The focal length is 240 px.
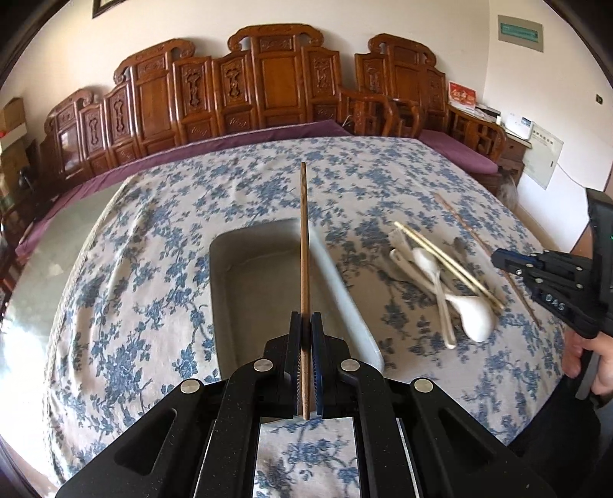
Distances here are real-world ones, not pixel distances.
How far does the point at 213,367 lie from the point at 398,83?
1632 millimetres

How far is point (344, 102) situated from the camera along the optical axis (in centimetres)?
106.7

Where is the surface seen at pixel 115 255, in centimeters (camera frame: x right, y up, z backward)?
(-33.6, 0.9, -31.6)

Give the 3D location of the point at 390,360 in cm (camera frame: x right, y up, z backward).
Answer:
(8.5, -10.1, -21.3)

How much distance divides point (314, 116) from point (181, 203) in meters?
1.05

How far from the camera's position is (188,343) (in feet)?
0.73

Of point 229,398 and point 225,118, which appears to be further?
point 225,118

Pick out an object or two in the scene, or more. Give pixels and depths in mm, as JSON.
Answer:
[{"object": "metal tray", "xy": [264, 291], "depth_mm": 271}]

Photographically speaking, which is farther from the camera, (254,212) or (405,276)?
(254,212)

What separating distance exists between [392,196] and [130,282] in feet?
1.56

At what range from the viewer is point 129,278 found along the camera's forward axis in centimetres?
28.5

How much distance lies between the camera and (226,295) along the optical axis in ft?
0.86

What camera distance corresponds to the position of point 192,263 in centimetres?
30.3

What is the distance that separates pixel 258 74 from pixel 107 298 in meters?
1.25

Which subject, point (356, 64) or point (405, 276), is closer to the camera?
point (405, 276)

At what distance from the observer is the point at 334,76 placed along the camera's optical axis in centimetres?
102.2

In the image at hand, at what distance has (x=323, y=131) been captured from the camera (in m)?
1.03

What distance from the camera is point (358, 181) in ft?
1.49
